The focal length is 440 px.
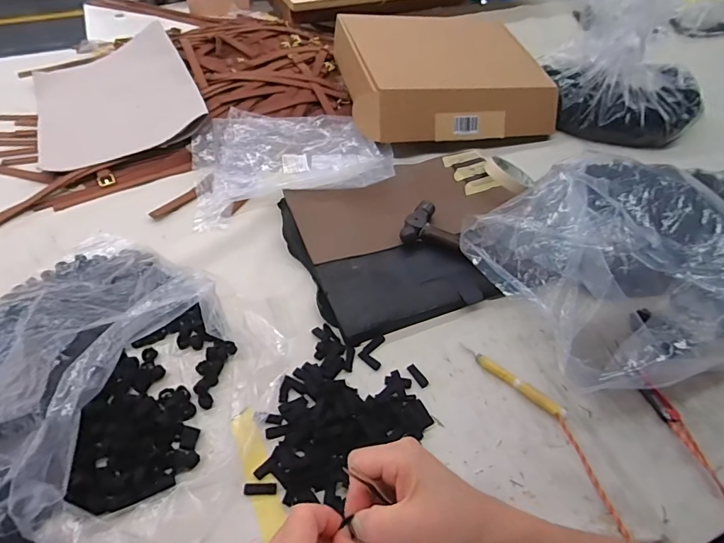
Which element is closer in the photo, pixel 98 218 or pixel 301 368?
pixel 301 368

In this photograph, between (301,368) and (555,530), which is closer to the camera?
(555,530)

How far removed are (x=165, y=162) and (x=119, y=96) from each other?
8.73 inches

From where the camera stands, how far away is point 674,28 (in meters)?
1.469

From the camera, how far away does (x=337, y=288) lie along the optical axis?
55.2 centimetres

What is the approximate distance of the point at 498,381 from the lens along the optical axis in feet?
1.634

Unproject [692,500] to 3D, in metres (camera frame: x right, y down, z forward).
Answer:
(0.323, 0.225, 0.434)

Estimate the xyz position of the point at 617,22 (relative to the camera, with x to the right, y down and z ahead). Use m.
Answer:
(0.528, -0.515, 0.917)

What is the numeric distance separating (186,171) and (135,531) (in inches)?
19.68

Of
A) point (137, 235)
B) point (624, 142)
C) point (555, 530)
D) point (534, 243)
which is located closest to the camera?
point (555, 530)

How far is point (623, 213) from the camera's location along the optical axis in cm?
58.0

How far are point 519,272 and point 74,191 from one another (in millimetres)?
665

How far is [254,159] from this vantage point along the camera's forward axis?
2.393 ft

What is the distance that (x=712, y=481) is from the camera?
0.444 meters

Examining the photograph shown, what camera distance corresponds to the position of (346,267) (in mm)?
580

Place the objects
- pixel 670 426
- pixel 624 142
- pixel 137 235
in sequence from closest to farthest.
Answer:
pixel 670 426 → pixel 137 235 → pixel 624 142

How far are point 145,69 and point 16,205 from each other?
0.374 m

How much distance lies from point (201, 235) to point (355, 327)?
10.65 inches

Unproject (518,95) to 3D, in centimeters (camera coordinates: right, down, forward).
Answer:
(28.9, -32.5, 81.8)

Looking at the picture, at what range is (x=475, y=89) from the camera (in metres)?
0.833

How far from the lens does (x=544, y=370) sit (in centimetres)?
51.5

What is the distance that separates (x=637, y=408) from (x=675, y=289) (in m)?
0.171

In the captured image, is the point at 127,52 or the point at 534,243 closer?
the point at 534,243
